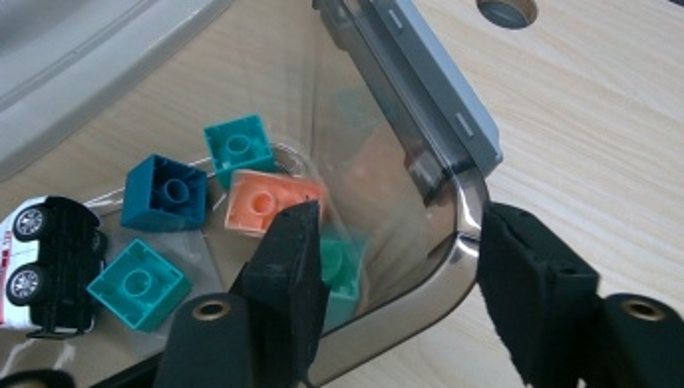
| closer: pixel (80, 283) or pixel (438, 70) | Pixel (438, 70) |
| spatial distance pixel (66, 257) to pixel (241, 263) | 80 mm |
| pixel (241, 263) distance from viewpoint | 239 mm |
| Euclidean distance pixel (102, 162) to pixel (470, 239) | 235 mm |
| distance from camera to pixel (102, 162) | 263 mm |
| more distant: pixel (470, 239) or pixel (66, 257) | Pixel (66, 257) |
